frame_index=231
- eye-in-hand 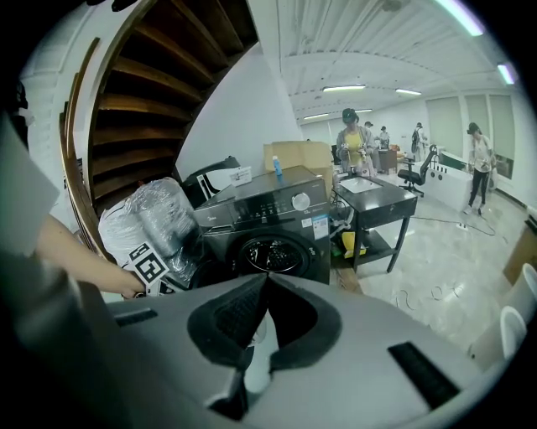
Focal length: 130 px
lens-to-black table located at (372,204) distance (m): 0.663
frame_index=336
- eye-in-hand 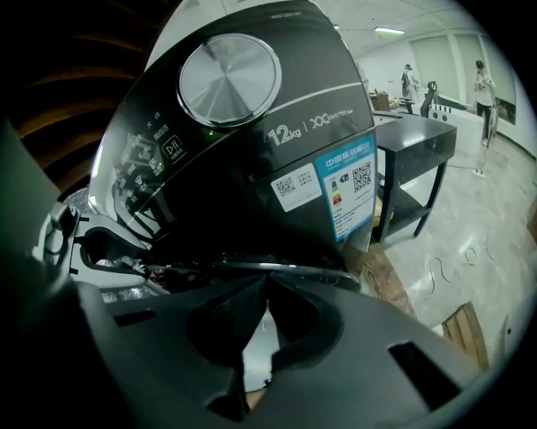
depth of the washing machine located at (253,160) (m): 0.091
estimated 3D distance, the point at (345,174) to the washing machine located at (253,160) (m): 0.083
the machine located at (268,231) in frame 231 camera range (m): 0.520
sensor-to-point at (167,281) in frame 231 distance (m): 0.239
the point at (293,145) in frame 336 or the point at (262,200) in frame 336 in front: point at (293,145) in frame 336
